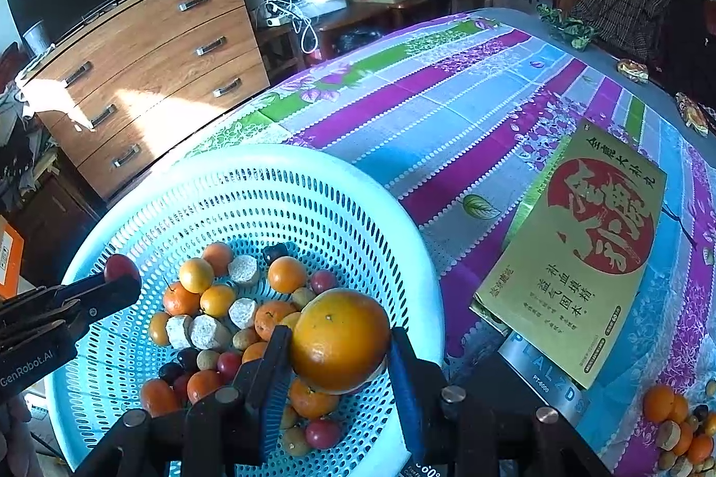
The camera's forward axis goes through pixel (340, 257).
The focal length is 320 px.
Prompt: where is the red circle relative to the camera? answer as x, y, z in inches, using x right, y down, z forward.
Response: (7.6, -0.2, 7.8)

